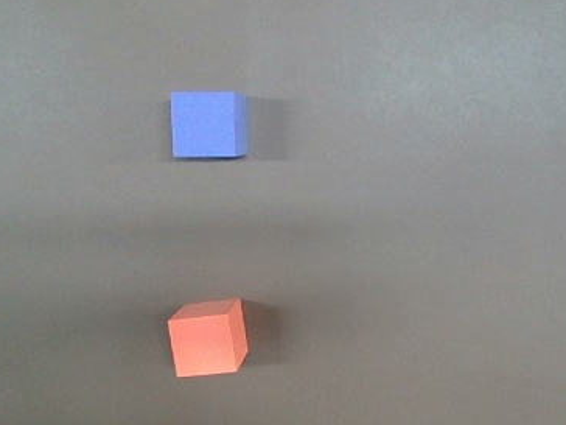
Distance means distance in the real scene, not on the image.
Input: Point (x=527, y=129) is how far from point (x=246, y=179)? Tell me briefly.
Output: ~11.5 in
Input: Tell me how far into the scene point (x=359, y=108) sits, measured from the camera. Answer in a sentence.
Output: I'd estimate 24.1 in.
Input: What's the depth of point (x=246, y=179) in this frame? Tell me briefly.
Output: Close to 25.1 in.
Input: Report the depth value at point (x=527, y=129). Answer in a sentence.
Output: Its depth is about 23.3 in.
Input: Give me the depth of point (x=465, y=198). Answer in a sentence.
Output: That's 24.0 in.
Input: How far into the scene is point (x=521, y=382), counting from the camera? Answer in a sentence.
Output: The depth is 24.7 in.
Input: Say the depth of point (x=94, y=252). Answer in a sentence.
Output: The camera is 26.4 in from point (x=94, y=252).
